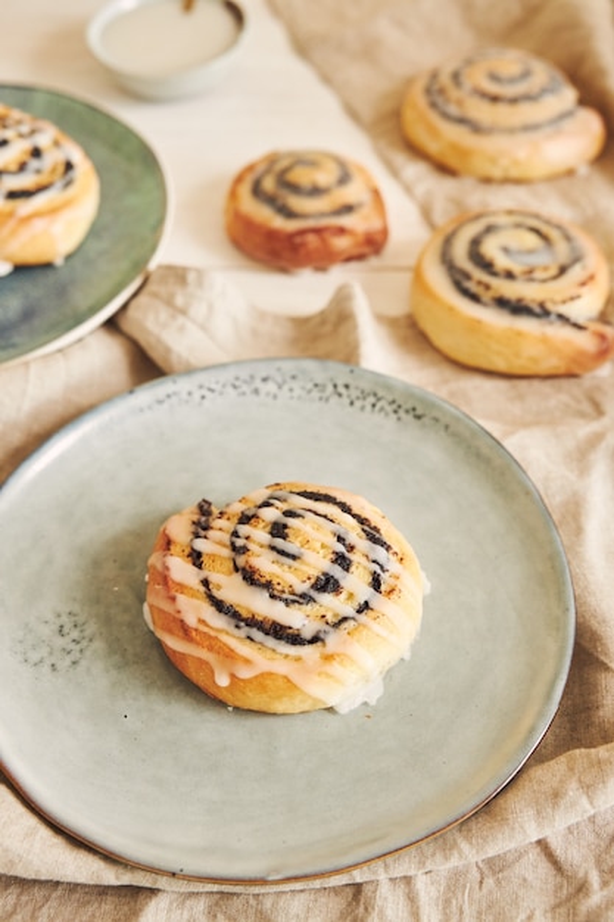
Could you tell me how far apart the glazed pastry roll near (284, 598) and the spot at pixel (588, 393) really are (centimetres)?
about 21.2 cm
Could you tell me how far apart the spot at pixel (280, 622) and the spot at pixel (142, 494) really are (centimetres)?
about 10.8 cm
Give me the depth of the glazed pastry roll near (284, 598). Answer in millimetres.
about 508 mm
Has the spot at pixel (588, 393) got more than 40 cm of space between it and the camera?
yes
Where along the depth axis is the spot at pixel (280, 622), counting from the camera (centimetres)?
about 50.3 cm
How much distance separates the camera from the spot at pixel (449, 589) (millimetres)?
about 545 mm
